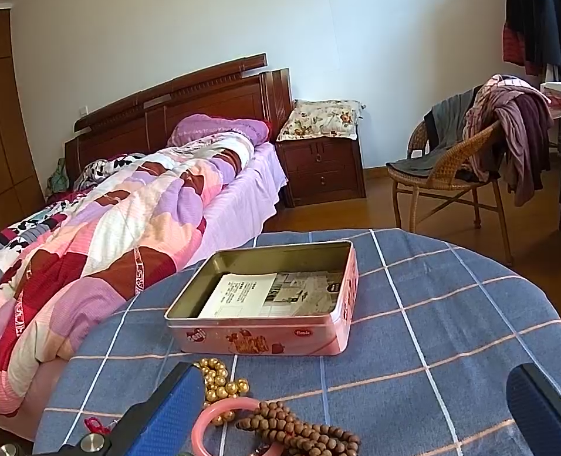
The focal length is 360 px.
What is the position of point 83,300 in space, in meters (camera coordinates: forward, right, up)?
(0.684, -0.433, -0.140)

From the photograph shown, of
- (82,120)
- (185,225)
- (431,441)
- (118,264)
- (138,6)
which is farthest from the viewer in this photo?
(82,120)

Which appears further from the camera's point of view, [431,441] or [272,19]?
[272,19]

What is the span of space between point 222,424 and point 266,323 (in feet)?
0.341

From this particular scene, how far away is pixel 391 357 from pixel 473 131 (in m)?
1.062

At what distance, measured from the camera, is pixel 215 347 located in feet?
1.202

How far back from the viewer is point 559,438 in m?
0.053

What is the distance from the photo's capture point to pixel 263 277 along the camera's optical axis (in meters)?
0.488

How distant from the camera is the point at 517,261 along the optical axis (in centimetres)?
128.0

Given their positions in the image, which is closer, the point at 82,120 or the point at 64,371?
the point at 64,371

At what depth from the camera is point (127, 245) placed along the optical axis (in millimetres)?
960

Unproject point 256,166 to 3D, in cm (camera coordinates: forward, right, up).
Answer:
(189.3, -13.1, 32.1)

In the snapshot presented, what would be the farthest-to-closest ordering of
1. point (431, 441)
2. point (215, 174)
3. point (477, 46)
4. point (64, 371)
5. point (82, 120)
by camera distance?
point (82, 120) → point (477, 46) → point (215, 174) → point (64, 371) → point (431, 441)

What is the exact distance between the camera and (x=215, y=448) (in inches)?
10.11

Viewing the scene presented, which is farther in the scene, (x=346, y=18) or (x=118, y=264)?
(x=346, y=18)

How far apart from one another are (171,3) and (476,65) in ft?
7.607

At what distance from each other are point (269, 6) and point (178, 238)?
2037 millimetres

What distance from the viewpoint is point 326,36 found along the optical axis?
2.243 meters

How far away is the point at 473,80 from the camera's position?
7.031ft

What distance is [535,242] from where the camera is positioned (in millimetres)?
1369

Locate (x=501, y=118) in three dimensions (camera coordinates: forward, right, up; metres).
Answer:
(0.953, 0.679, 0.370)

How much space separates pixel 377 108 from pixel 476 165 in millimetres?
1386

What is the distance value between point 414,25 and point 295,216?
1.560 meters
